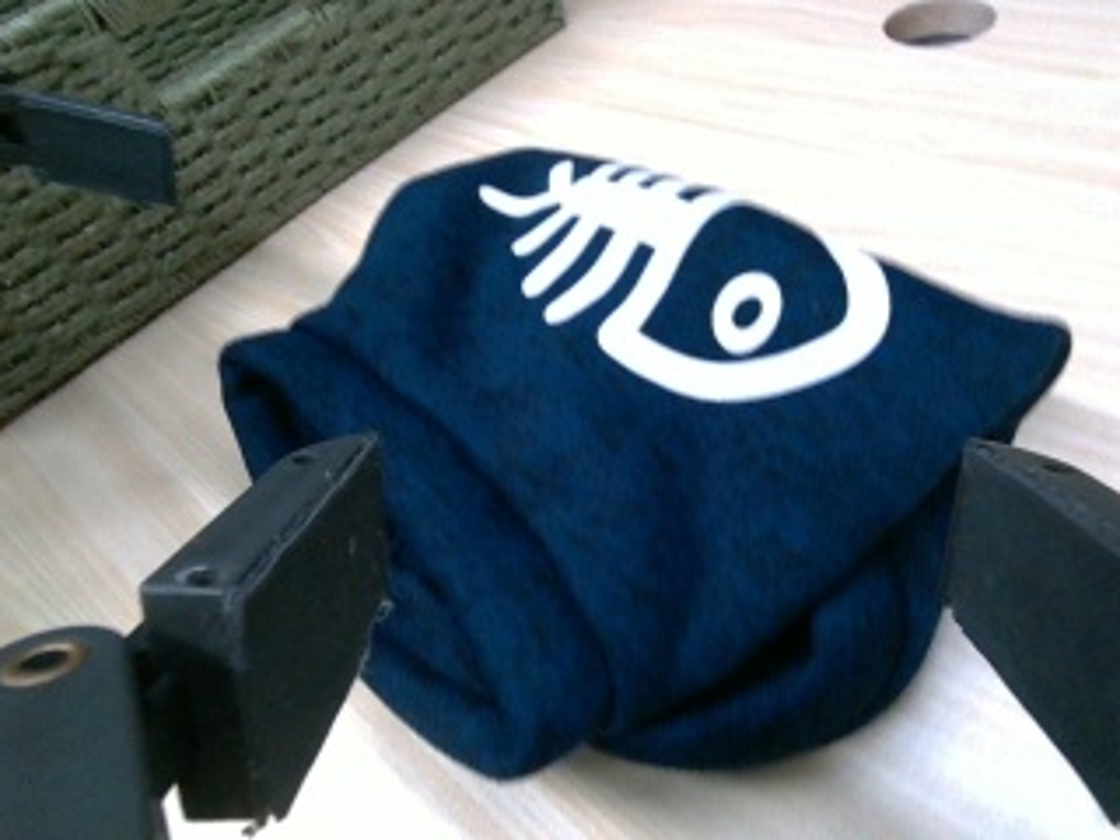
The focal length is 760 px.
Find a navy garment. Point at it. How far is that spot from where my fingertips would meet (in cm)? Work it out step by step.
Where the fingertips would meet: pixel (650, 464), depth ≈ 11.2 cm
Navy garment: pixel (677, 407), depth ≈ 19.7 cm
Forward = object depth - fingertip depth = 19.7 - 11.2 = 8.5 cm
Right of the fingertips ≈ 1.4 cm
Down from the fingertips ≈ -1.0 cm
Straight-line distance = sqrt(forward^2 + right^2 + down^2) = sqrt(8.5^2 + 1.4^2 + (-1.0)^2) = 8.7 cm
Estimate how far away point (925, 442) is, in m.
0.16
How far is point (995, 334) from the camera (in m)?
0.17
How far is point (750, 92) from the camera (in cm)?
36.0
